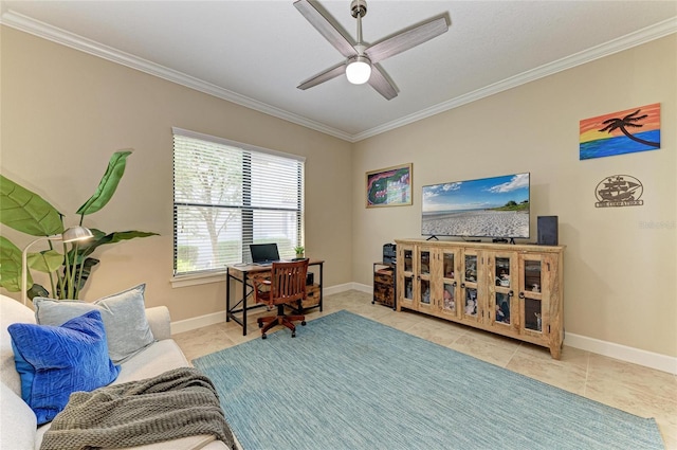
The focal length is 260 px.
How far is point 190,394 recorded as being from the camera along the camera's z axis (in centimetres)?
111

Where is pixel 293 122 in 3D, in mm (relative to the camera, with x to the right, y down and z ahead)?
(-692, -1580, 3936)

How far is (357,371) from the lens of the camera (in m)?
2.18

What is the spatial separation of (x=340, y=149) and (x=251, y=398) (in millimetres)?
3906

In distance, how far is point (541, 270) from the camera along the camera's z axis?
2422mm

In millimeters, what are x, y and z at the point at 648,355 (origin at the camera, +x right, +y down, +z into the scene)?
(2698, 1131, 2221)

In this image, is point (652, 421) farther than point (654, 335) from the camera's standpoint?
No

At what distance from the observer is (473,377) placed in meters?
2.08

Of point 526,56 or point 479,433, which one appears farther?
point 526,56

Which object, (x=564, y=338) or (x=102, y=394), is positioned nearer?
(x=102, y=394)

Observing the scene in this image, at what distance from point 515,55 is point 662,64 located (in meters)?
1.12

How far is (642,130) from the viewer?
7.41 feet

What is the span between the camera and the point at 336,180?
4598 mm

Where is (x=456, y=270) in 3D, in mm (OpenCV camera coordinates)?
(1374, 530, 2977)

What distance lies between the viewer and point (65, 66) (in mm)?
2336

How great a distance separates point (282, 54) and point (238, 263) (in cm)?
248

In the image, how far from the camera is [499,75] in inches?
113

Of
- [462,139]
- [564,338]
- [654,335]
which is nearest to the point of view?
[654,335]

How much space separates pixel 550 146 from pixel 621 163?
578mm

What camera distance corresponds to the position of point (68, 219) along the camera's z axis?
2359 mm

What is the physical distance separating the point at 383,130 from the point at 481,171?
1.79 meters

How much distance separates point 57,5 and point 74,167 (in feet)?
4.16

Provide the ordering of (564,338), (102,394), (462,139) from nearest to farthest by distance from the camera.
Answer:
1. (102,394)
2. (564,338)
3. (462,139)
